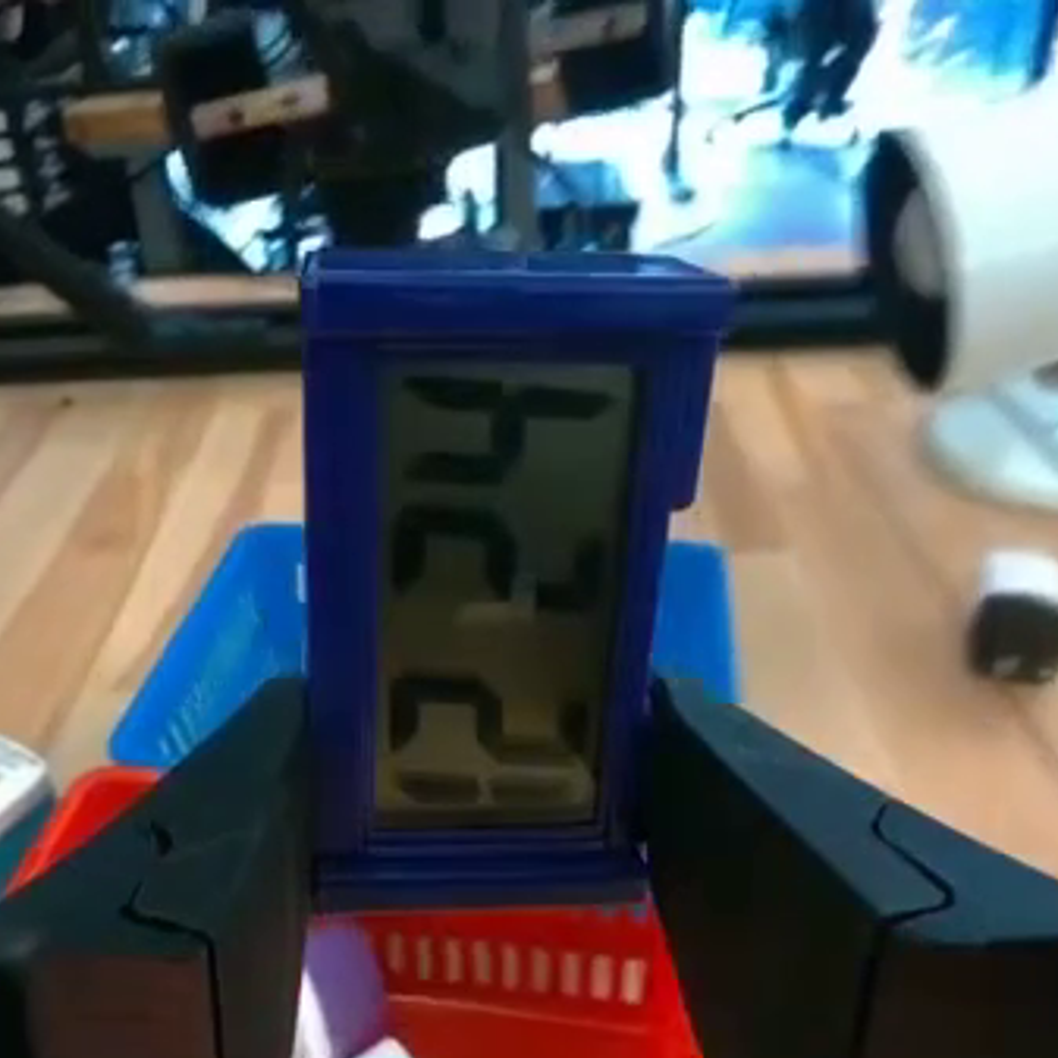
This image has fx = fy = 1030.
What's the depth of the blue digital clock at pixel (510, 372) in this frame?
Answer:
~83 millimeters
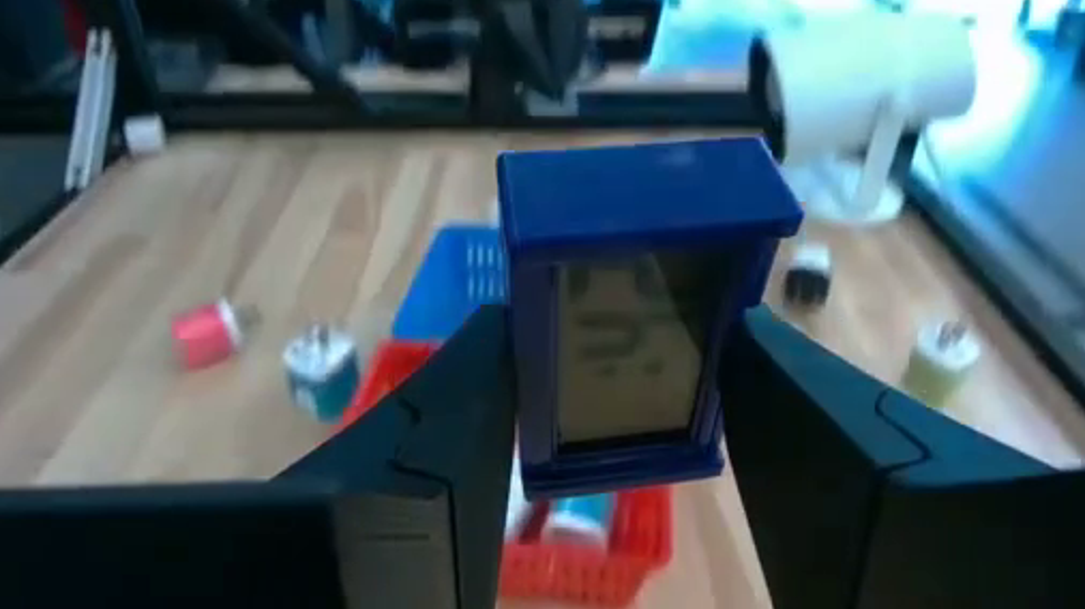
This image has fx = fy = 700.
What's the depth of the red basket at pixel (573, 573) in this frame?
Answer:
~285 millimeters
